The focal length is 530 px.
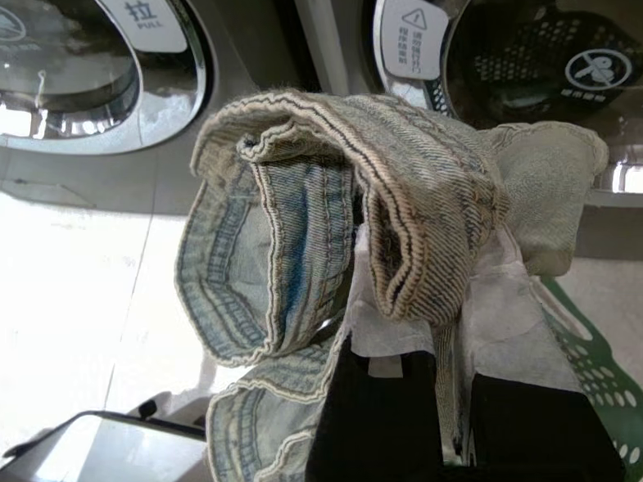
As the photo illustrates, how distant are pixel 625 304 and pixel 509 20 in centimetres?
68.9

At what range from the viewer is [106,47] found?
56.8 cm

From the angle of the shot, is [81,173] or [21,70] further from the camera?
[81,173]

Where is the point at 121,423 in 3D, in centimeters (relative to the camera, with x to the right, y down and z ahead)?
(-25.4, 23.5, 72.5)

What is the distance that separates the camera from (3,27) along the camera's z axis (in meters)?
0.551

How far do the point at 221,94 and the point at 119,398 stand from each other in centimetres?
63.2

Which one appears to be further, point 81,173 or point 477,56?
point 81,173

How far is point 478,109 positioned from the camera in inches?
20.01

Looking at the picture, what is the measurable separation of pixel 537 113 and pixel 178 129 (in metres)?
0.432

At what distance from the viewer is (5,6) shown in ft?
1.722

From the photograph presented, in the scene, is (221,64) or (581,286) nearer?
(221,64)

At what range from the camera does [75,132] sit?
72.6cm

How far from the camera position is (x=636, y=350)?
2.828ft

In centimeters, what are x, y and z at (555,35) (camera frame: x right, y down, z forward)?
(18.4, -16.2, 39.8)

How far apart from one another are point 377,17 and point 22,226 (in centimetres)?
95.9

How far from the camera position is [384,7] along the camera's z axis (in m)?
0.402

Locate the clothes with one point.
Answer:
[369, 205]

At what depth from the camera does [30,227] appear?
1.122m
